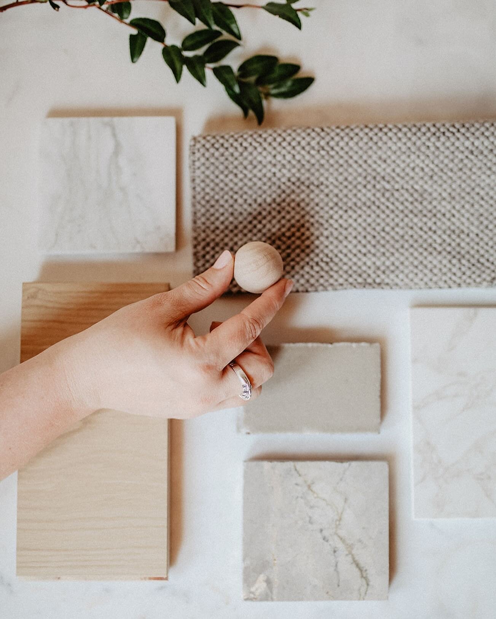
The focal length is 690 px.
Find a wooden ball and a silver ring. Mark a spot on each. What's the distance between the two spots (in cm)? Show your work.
Wooden ball: at (257, 266), depth ≈ 41.7 cm
Silver ring: at (242, 381), depth ≈ 41.7 cm
Gap in the image plane ≈ 6.9 cm
Depth gap = 41.7 - 41.7 = 0.0 cm
Distance = sqrt(gap in the image plane^2 + depth gap^2) = sqrt(6.9^2 + 0.0^2) = 6.9 cm
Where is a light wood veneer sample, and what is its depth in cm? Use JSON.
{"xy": [91, 463], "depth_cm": 47.3}
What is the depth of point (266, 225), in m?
0.480
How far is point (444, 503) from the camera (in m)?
0.476
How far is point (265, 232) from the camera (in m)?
0.480
